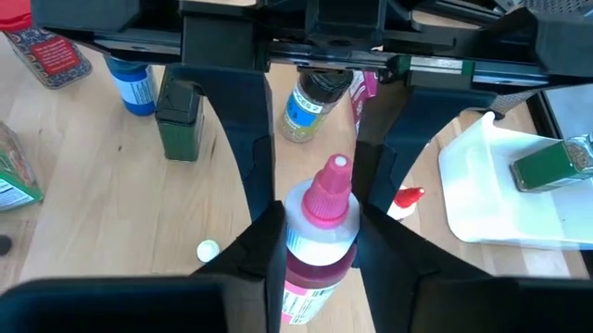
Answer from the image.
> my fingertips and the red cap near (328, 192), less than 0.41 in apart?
nope
